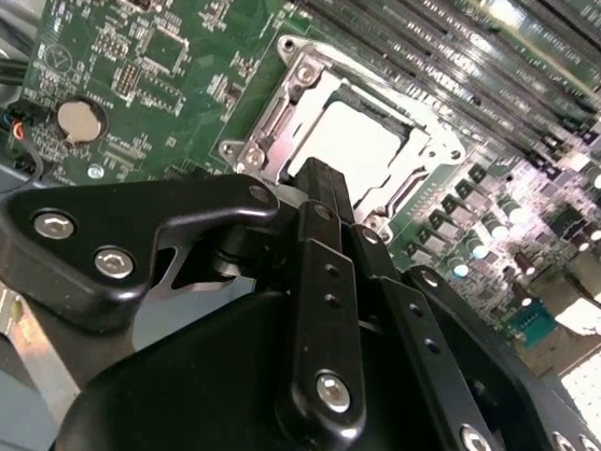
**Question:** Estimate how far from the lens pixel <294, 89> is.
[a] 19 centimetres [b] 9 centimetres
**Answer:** [a]

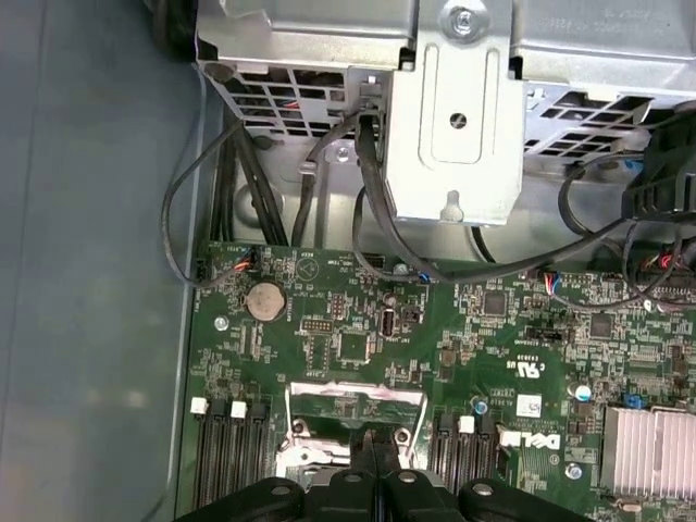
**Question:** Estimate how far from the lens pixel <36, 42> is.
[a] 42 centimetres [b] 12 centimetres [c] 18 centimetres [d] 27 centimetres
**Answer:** [b]

